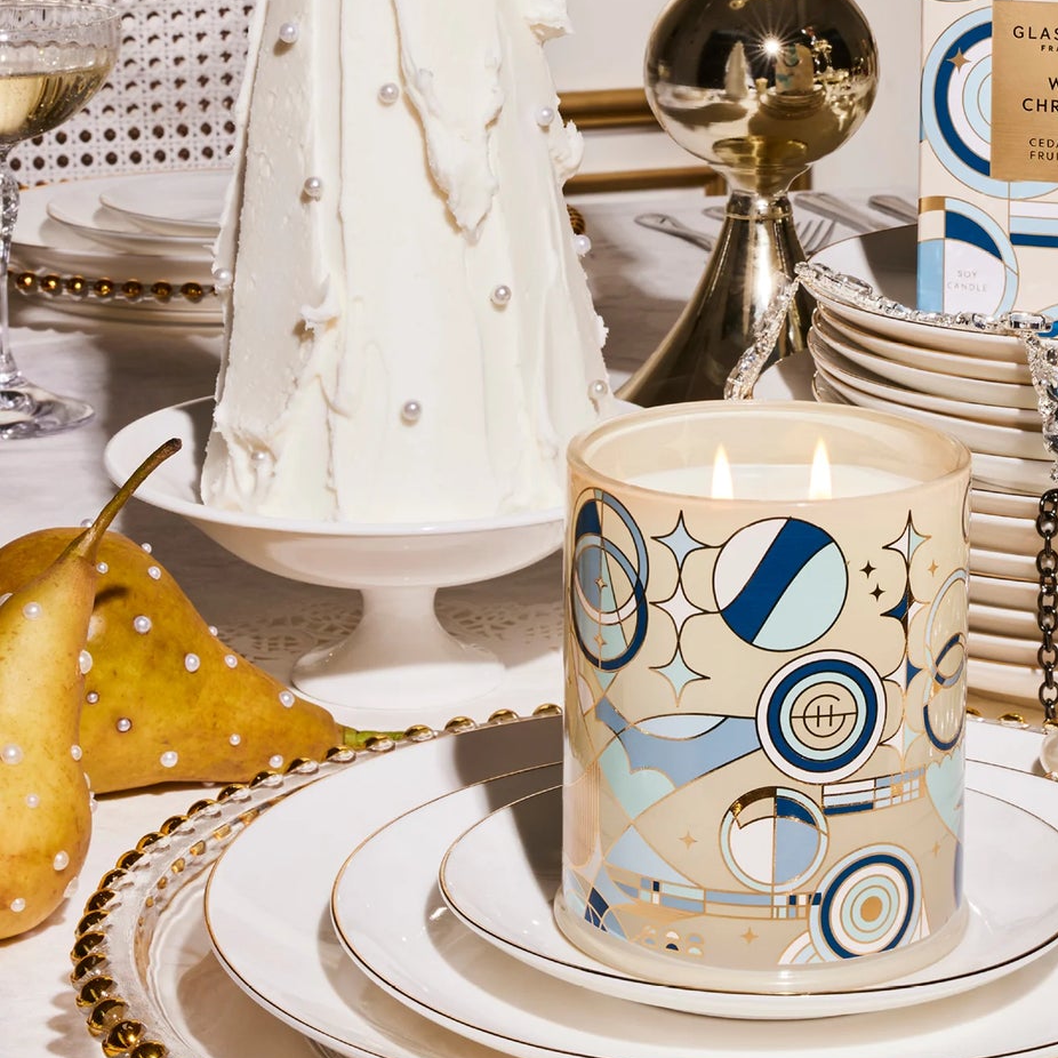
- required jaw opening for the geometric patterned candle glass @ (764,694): 82 mm
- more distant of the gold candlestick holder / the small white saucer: the gold candlestick holder
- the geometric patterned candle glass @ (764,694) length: 121 mm
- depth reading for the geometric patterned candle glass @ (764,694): 687 mm
